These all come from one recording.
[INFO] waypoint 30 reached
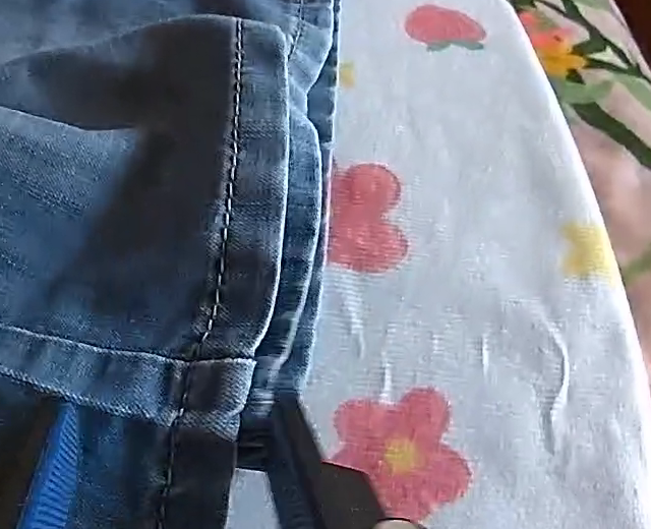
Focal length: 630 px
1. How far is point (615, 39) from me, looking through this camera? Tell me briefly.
It's roughly 657 mm from the lens.
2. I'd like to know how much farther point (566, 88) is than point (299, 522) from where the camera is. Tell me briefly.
Looks like 488 mm.
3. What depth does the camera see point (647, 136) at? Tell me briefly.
I'd estimate 530 mm.
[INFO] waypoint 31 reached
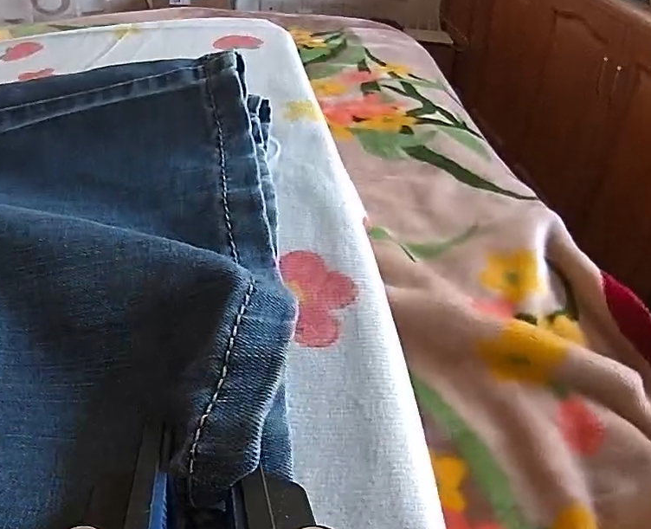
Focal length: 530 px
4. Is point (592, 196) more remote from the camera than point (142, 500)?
yes
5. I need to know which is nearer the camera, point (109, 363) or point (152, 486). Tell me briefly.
It's point (152, 486).
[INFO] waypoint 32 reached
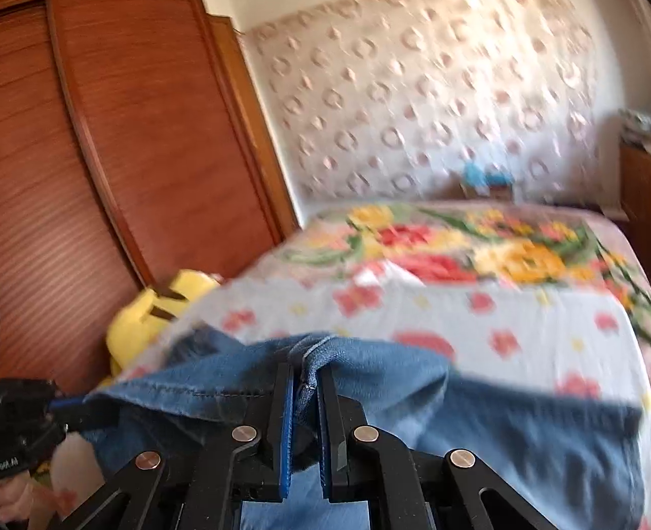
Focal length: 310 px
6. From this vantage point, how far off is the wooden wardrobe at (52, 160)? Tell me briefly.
Estimated at 599 mm.
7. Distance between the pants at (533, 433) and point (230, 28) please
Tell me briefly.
It's about 2489 mm.
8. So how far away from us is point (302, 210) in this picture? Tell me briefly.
It's 2487 mm away.
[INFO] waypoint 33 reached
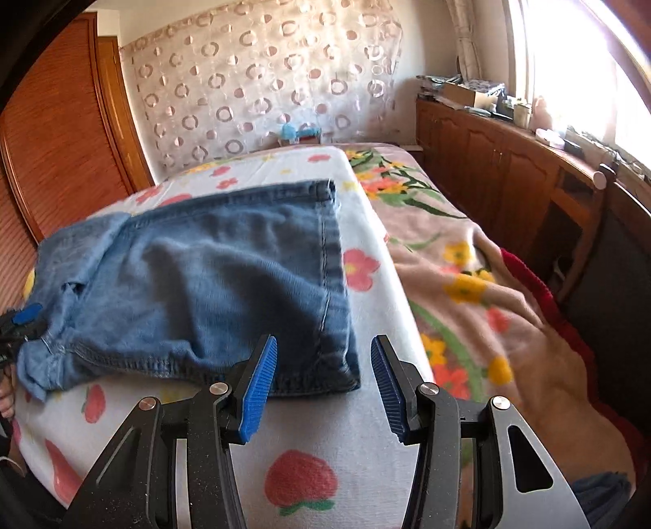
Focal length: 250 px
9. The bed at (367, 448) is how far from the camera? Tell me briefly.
It's 125 mm away.
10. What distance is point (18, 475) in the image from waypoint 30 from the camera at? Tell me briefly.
It's roughly 82 mm from the lens.
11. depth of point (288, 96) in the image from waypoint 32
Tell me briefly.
Close to 2000 mm.
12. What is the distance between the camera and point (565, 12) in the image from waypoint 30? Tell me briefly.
About 699 mm from the camera.
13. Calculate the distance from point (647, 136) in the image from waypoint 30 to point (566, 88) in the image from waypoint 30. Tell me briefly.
About 94 mm.
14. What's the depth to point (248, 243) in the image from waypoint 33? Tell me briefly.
Looks like 244 mm.
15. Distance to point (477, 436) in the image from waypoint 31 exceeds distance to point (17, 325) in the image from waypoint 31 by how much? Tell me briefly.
I'd say 298 mm.
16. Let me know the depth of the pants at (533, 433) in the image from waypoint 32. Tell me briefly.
It's about 197 mm away.
